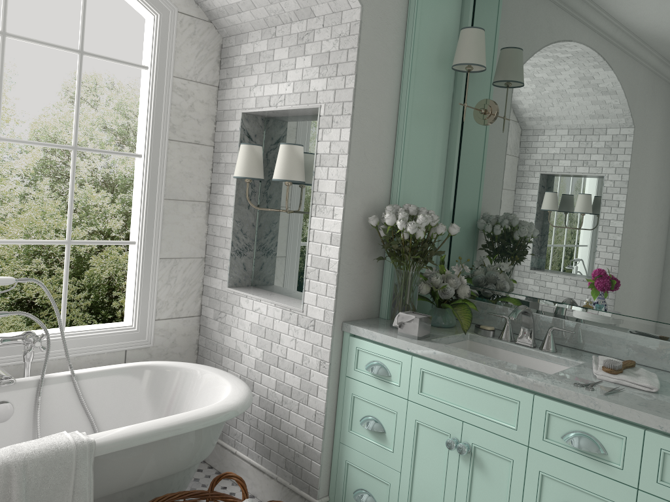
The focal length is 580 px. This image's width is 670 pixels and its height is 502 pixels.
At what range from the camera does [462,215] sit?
336 centimetres

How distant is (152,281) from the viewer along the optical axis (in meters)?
3.55

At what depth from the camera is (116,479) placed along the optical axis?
7.87 feet

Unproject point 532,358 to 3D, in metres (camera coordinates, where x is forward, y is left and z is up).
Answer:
(2.79, -0.95, -0.64)

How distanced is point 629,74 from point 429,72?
3.29 ft

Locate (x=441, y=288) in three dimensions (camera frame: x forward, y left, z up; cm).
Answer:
(302, -56, -32)

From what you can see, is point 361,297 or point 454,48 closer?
point 361,297

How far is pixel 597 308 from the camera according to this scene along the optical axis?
2.82 meters

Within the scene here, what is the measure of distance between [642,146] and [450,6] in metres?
1.32

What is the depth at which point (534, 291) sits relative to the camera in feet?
9.99

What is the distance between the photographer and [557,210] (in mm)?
2972

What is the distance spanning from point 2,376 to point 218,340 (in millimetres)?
1290

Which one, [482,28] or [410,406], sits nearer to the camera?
[410,406]

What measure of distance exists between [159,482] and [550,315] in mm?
2047

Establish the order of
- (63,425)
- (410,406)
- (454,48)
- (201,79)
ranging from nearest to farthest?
(410,406), (63,425), (454,48), (201,79)

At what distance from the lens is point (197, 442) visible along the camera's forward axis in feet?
8.76

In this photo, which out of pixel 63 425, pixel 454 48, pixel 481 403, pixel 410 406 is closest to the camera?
pixel 481 403

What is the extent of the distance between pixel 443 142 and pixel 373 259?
2.75 ft

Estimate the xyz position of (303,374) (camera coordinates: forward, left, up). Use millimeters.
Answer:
(3109, 170, -792)

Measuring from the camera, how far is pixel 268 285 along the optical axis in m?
3.62

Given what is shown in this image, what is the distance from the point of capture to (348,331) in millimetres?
2982

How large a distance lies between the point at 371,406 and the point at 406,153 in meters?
1.34
